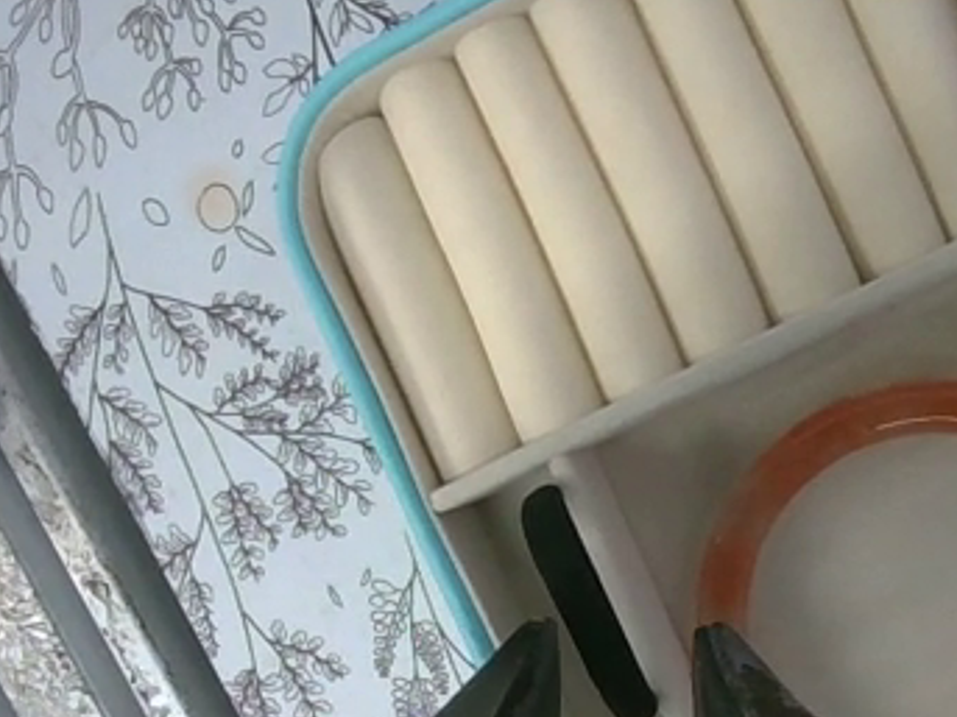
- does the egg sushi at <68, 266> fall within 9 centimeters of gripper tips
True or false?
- not visible
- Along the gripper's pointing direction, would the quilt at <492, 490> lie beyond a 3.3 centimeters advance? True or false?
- can't see any quilt
